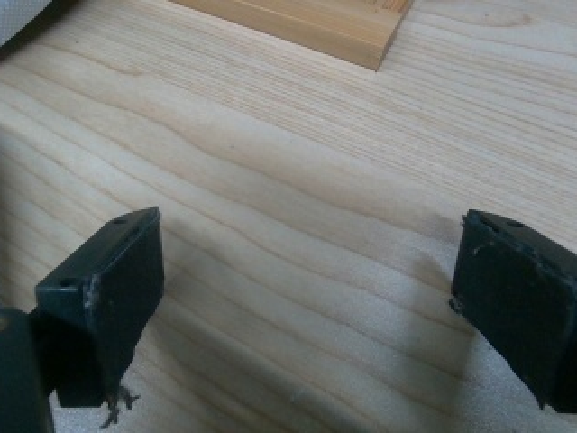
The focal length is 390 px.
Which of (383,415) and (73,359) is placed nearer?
(73,359)

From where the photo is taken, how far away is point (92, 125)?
0.128m

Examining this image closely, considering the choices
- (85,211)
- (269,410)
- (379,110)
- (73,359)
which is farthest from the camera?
(379,110)

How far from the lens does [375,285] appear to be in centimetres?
10.6

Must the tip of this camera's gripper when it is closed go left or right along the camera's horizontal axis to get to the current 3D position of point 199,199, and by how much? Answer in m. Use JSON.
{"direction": "left", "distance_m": 0.030}

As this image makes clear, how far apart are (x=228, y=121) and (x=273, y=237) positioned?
0.045 m

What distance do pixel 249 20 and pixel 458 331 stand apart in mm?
129

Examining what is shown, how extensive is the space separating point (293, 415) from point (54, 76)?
138 mm

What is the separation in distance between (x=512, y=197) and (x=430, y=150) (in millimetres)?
28

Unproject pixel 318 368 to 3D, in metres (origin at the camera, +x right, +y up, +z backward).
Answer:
(0.007, -0.037, -0.096)

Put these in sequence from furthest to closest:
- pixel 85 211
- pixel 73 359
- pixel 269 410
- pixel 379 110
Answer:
pixel 379 110 > pixel 85 211 > pixel 269 410 > pixel 73 359

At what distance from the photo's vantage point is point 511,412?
3.65 inches

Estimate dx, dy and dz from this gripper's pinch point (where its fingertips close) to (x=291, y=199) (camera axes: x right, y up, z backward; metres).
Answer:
(-0.003, 0.011, -0.005)

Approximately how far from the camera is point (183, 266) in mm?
107

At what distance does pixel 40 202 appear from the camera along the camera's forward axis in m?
0.114

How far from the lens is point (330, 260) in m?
0.109

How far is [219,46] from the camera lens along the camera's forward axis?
0.486 ft

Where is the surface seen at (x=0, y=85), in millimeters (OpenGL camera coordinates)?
(-104, 47, -135)

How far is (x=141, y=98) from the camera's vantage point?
0.441 feet

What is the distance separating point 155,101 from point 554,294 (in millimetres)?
124

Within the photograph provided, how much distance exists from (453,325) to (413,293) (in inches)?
0.48

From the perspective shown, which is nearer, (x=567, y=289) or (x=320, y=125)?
(x=567, y=289)

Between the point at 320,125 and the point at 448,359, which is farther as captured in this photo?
the point at 320,125

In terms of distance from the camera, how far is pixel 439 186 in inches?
4.76

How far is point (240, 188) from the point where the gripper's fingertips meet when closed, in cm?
2.4

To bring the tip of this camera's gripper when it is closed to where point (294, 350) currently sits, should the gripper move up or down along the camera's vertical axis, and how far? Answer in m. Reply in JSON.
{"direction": "down", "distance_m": 0.027}

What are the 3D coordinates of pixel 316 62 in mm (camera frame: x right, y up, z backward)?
(10, 57, -145)
